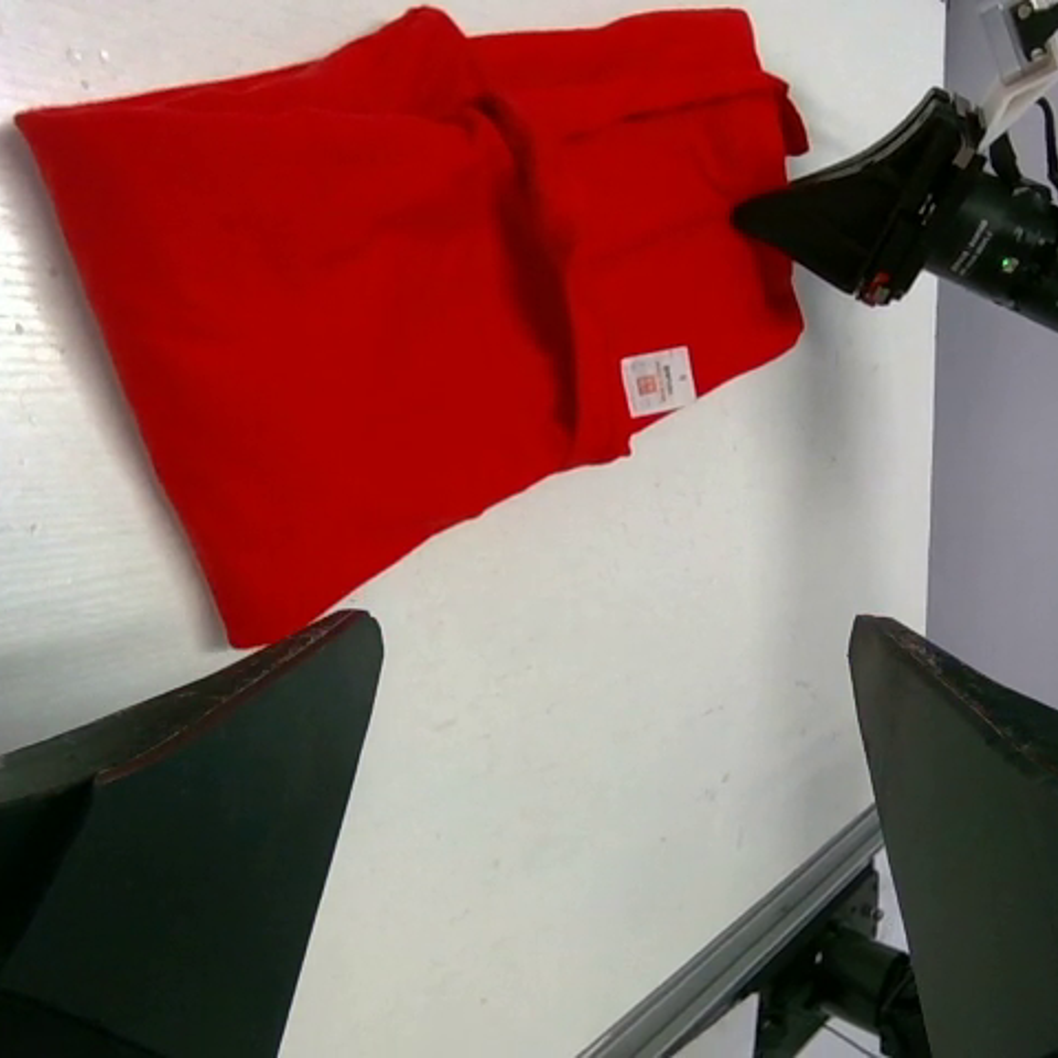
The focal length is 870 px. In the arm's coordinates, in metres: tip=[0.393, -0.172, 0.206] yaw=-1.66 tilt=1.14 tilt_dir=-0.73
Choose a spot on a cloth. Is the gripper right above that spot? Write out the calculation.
Cloth: at (382, 265)
Spot straight below the gripper: (137, 564)
Error right in the picture ≈ 0.054 m
Error up in the picture ≈ 0.093 m
Picture right, in the arm's axes = (cos(yaw), sin(yaw)) = (cos(-1.66), sin(-1.66)) = (-0.089, -0.996)
Picture up, in the arm's axes = (-sin(yaw), cos(yaw)) = (0.996, -0.089)
Move = error right * picture right + error up * picture up = 0.054 * (-0.089, -0.996) + 0.093 * (0.996, -0.089) = (0.088, -0.062) m
Goal = tip + move = (0.393, -0.172) + (0.088, -0.062) = (0.481, -0.234) m
Length of the move = sqrt(0.088^2 + (-0.062)^2) = 0.108 m
Lined up (within 0.02 m)? 0.108 >= 0.02, so no
